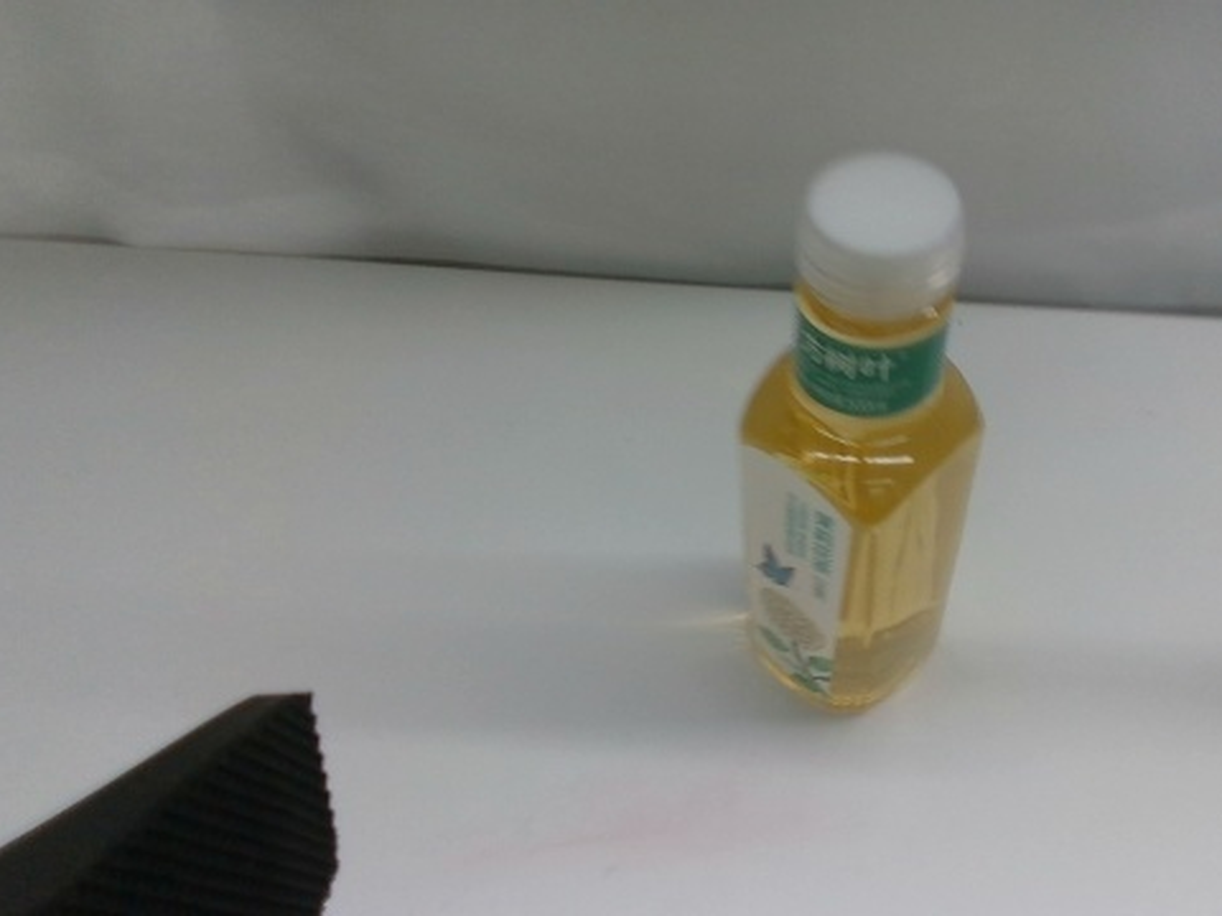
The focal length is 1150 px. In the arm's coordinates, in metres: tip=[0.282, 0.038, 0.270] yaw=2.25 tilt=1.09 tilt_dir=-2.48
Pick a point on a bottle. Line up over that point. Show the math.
Bottle: at (864, 484)
Going straight down, the gripper lands: below the image
Offset right in the image ≈ 0.022 m
Offset up in the image ≈ 0.145 m
Image right, in the arm's axes = (cos(yaw), sin(yaw)) = (cos(2.25), sin(2.25)) = (-0.628, 0.778)
Image up, in the arm's axes = (-sin(yaw), cos(yaw)) = (-0.778, -0.628)
Move = offset right × image right + offset up × image up = 0.022 × (-0.628, 0.778) + 0.145 × (-0.778, -0.628) = (-0.127, -0.074) m
Goal = tip + move = (0.282, 0.038) + (-0.127, -0.074) = (0.155, -0.036) m
Distance to move = √((-0.127)² + (-0.074)²) = 0.147 m
Lined up already (within 0.02 m)? 0.147 ≥ 0.02, so no
